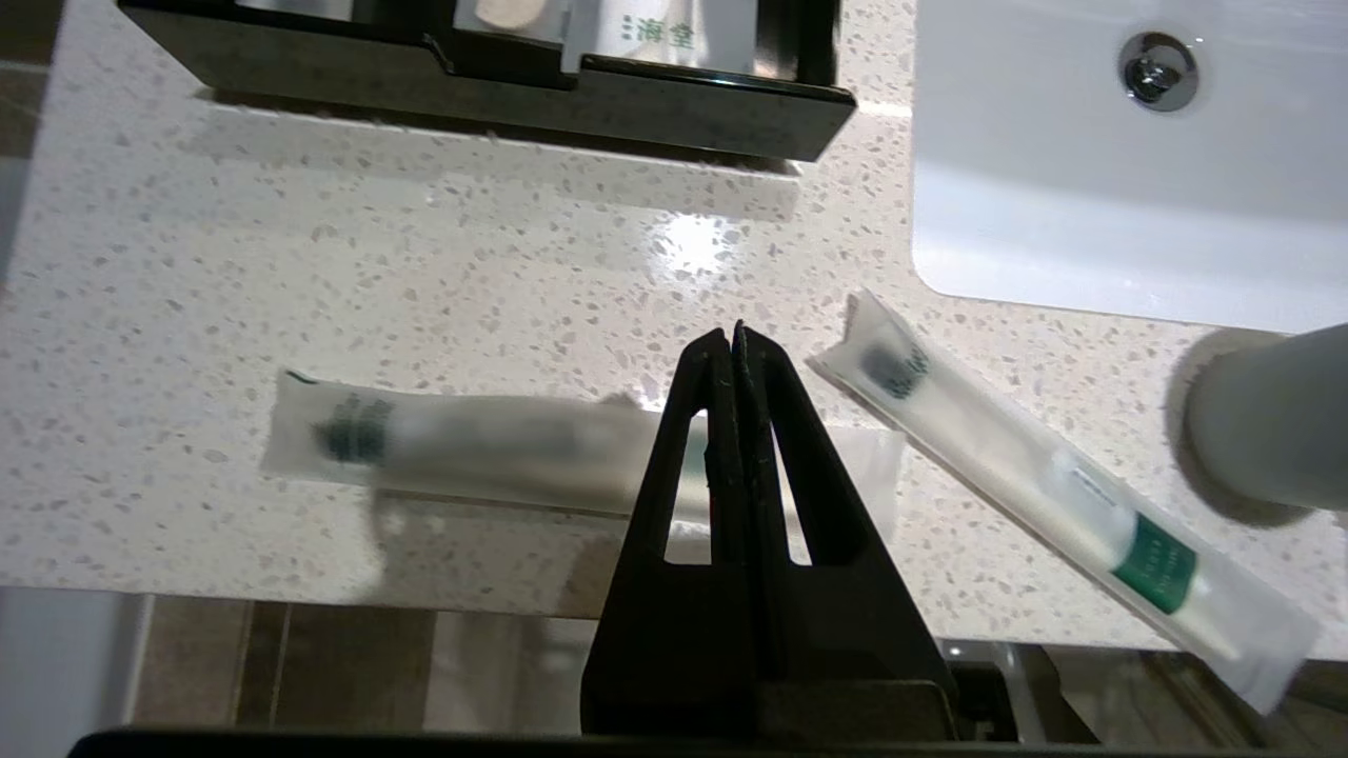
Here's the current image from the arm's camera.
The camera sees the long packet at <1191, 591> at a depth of 248 mm.
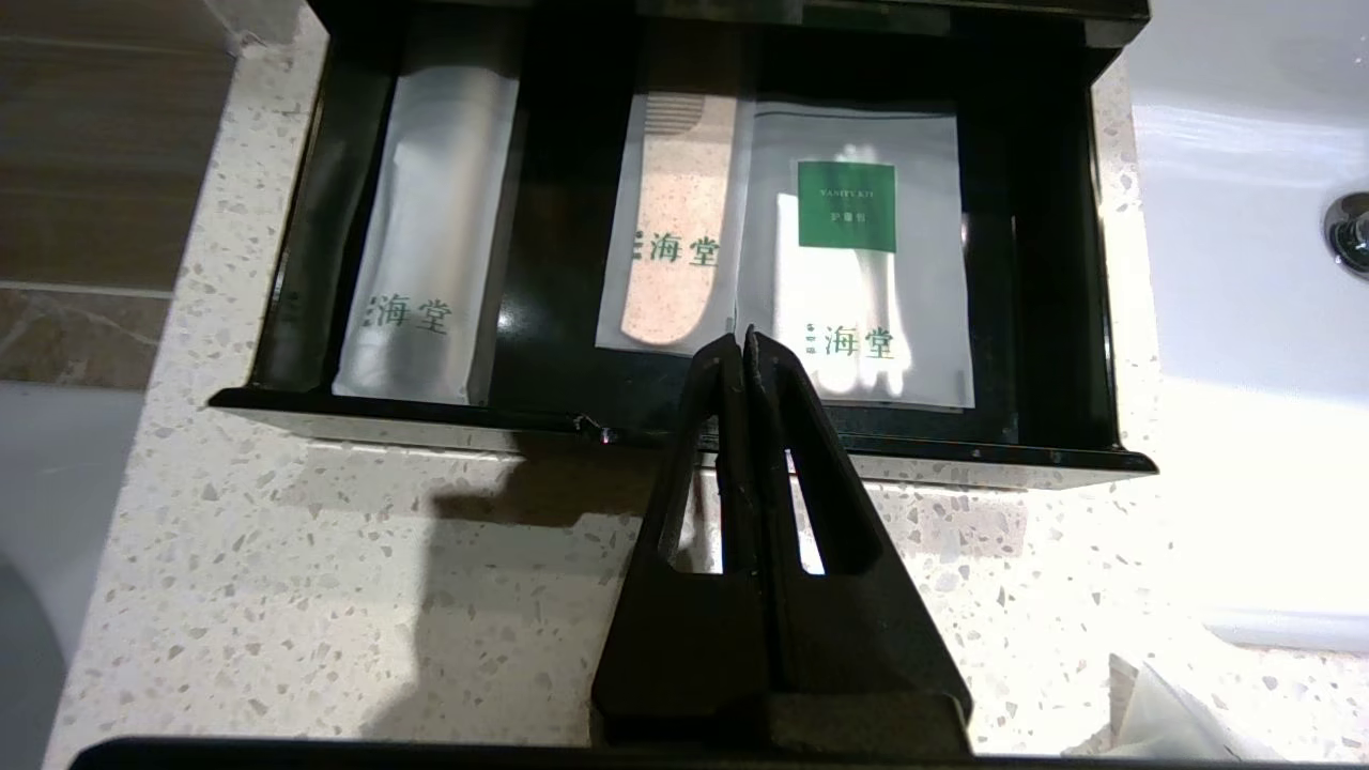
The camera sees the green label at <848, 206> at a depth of 226 mm.
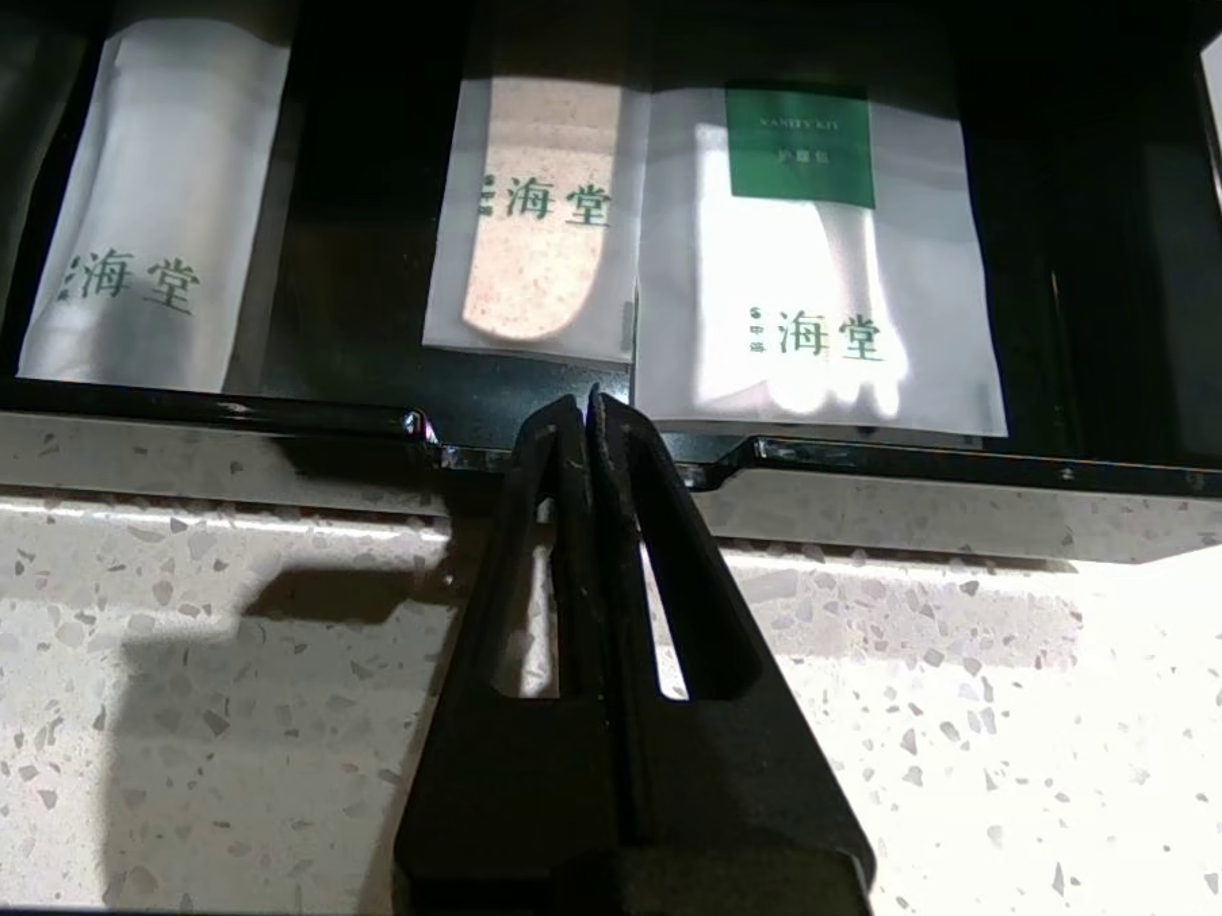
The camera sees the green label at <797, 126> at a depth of 172 mm.
